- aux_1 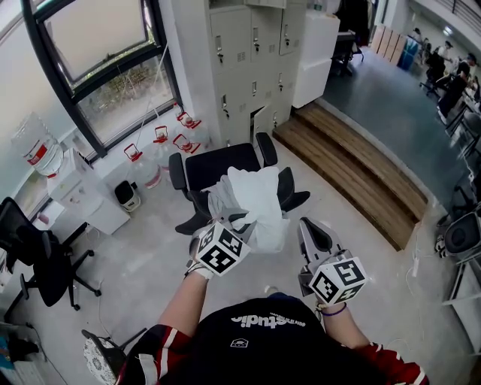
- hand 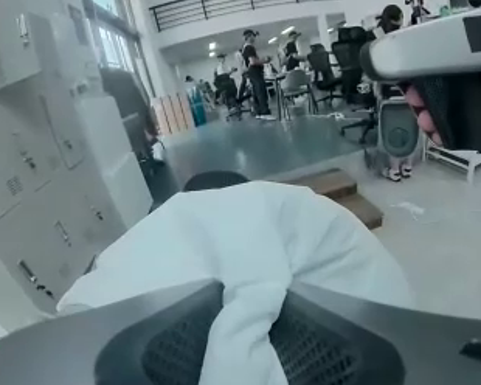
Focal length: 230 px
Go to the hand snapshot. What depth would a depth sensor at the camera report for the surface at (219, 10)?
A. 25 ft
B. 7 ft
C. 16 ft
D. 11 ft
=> C
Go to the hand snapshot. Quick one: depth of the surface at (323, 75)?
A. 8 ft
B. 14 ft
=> B
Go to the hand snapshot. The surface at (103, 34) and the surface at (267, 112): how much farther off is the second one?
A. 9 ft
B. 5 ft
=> B
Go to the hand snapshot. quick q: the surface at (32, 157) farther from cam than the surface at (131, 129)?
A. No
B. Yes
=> A
